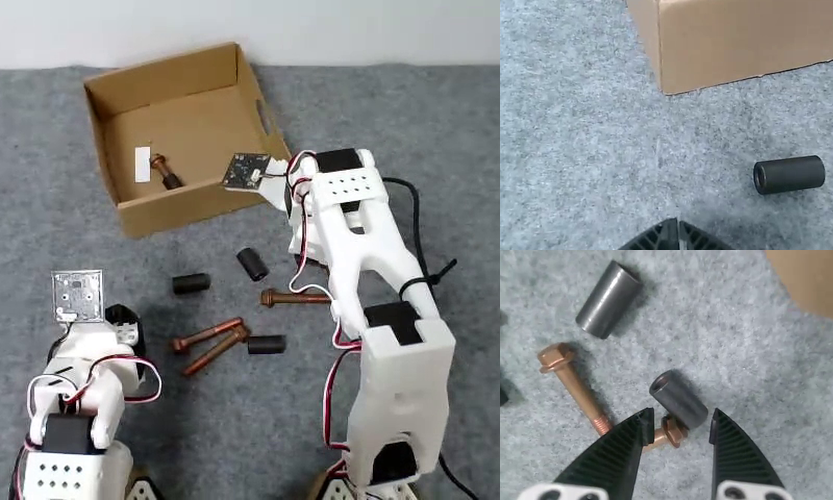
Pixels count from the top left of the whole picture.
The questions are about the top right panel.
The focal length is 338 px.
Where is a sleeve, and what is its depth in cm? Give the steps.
Location: (789, 174)
Endpoints: (754, 179), (825, 170)
Size in the image = √((825 − 754)² + (179 − 170)²) = 72 px
Physical size ≈ 3.7 cm
Distance from the camera = focal length × physical size ÷ size in the image = 338 × 3.7 ÷ 72 = 17.4 cm
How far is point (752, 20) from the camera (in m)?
0.180
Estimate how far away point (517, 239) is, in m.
0.169
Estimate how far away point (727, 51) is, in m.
0.196
